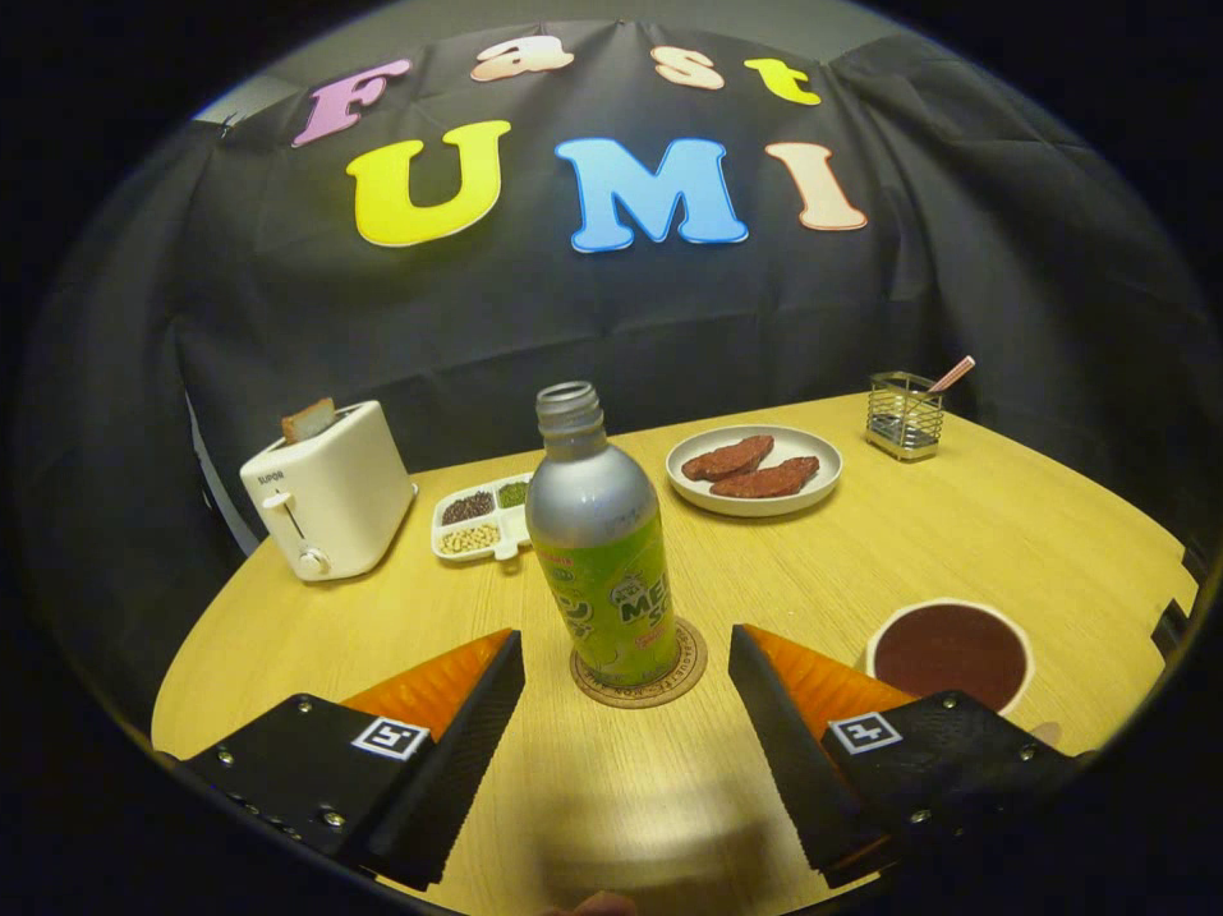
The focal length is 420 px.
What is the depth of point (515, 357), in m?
0.652
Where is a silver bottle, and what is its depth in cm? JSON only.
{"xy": [601, 539], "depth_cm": 16.1}
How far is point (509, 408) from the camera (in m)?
0.680
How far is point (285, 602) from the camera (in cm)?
31.7
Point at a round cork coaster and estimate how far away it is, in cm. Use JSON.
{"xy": [640, 681], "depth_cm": 21.8}
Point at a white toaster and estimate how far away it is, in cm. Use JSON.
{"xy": [327, 488], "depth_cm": 31.6}
